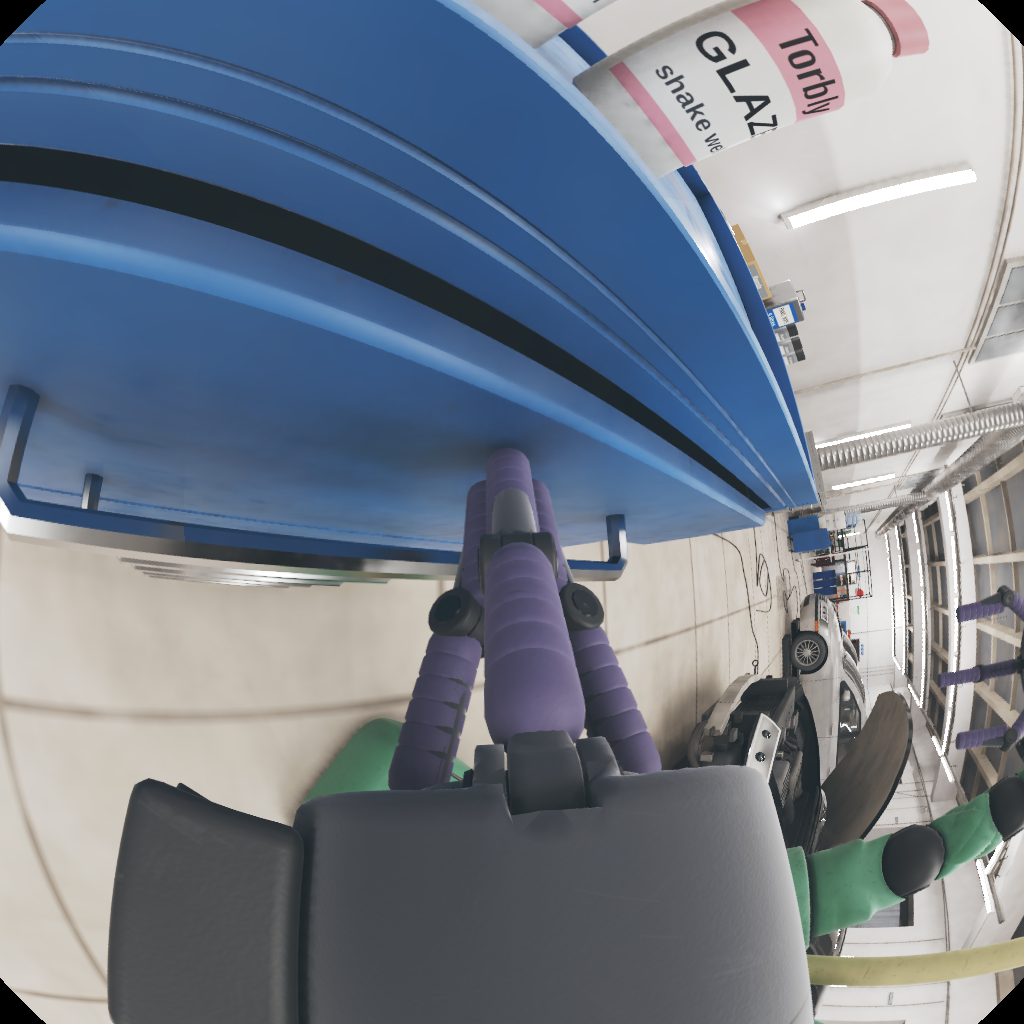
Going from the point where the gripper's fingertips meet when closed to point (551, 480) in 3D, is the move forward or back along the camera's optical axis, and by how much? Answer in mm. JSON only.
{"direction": "forward", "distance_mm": 38}

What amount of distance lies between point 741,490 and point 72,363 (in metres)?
0.417

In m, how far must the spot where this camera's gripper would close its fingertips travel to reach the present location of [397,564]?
0.042

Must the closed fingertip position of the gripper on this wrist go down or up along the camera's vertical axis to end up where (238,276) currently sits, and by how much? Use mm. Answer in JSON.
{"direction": "up", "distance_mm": 36}

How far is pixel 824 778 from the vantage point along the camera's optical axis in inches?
181.80

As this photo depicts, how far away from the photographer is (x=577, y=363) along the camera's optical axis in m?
0.365

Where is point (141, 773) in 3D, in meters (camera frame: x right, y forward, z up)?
(-0.794, 0.512, -0.561)

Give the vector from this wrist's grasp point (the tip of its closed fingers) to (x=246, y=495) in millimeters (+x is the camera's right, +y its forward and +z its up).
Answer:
(-152, 76, 7)

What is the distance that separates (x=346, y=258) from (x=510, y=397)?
18.8 cm

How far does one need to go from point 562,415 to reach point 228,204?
0.224 metres

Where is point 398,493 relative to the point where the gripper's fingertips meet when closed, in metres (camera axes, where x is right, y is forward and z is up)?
(-0.050, 0.050, 0.006)

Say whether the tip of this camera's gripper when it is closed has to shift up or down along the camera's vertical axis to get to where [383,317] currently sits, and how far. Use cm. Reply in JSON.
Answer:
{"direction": "up", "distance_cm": 3.5}

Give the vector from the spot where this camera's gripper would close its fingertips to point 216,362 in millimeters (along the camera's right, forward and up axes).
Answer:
(-61, -63, 29)

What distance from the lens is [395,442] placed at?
122 mm

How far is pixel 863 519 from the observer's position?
11166 millimetres

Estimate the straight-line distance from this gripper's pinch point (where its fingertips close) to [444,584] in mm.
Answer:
1129

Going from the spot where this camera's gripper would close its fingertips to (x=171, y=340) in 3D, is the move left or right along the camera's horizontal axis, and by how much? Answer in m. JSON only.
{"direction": "left", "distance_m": 0.066}

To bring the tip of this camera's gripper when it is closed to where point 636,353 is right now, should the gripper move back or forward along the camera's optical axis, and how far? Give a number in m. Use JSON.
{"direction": "back", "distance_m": 0.026}

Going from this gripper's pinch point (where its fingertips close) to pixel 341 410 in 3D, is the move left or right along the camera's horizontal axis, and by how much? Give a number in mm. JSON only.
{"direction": "left", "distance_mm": 43}

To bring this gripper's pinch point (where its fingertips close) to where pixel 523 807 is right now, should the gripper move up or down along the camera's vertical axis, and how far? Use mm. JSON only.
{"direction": "down", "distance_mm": 34}
